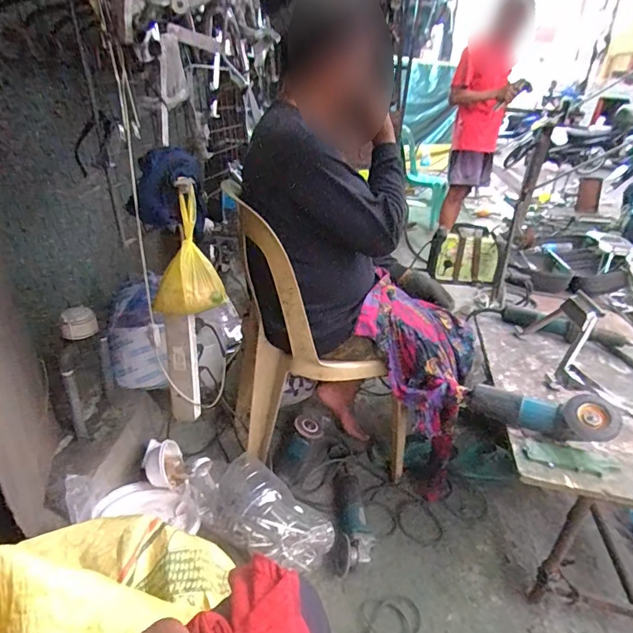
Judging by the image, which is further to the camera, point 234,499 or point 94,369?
point 94,369

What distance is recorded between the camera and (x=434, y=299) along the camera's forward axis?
1.24 meters

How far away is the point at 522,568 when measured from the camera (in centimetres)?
108.7

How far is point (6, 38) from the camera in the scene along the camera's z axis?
1.01 metres

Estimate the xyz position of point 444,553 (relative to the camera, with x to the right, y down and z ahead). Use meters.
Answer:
(0.314, 0.582, 1.113)

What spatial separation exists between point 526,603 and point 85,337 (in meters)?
1.21

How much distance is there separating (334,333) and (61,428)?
2.505 feet

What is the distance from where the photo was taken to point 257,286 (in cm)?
104.9

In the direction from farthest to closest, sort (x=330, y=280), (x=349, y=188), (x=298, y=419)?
1. (x=298, y=419)
2. (x=330, y=280)
3. (x=349, y=188)

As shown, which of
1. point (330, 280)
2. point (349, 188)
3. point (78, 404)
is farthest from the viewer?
point (78, 404)

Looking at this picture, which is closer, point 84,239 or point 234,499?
point 234,499

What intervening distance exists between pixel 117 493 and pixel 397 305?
848mm

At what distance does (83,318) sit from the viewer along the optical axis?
3.620 ft

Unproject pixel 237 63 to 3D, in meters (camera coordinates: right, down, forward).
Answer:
(-0.218, -0.703, 1.259)

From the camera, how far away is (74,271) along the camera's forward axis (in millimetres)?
1324

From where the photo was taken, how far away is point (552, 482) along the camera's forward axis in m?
0.82

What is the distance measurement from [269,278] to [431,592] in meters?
0.79

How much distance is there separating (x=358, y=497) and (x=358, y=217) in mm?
692

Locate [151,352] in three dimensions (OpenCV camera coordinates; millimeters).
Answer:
(-502, 111, 1377)

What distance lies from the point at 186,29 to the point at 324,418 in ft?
3.65

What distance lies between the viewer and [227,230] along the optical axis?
151.5 cm

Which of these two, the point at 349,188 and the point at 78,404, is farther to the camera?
the point at 78,404

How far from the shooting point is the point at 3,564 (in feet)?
1.73
